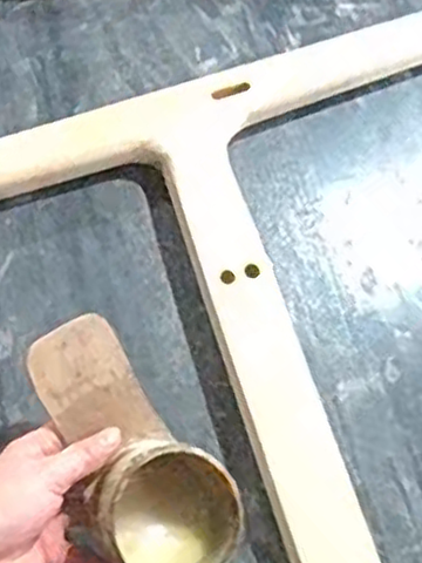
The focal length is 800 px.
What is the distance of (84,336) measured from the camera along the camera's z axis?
0.512m

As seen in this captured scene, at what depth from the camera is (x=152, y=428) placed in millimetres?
522

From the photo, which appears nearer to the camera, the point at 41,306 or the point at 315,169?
the point at 41,306

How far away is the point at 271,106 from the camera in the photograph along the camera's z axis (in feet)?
2.235

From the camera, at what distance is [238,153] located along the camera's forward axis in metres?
0.658

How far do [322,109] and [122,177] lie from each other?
0.613 ft

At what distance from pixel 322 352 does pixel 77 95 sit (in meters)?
0.300

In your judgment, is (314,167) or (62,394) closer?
(62,394)

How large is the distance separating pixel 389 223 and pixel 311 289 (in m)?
0.092

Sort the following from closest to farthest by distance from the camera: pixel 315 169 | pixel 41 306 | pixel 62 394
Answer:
pixel 62 394, pixel 41 306, pixel 315 169

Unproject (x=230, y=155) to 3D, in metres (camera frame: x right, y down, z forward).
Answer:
(0.015, -0.103, 0.654)

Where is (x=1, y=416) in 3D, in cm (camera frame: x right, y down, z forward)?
(-15.0, 9.7, 56.6)

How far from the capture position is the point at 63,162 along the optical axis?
2.075 feet

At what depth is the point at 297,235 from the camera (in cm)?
65.0

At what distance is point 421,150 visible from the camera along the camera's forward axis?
2.309ft

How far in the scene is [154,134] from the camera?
64.1cm

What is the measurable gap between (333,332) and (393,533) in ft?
0.479

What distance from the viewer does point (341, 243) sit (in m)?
0.657

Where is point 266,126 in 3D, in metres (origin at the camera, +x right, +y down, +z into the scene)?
(0.046, -0.131, 0.678)

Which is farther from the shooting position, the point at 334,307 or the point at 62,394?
the point at 334,307

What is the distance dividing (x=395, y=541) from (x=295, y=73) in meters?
0.377

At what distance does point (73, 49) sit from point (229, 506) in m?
0.421

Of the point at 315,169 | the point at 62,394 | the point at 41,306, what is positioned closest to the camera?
the point at 62,394
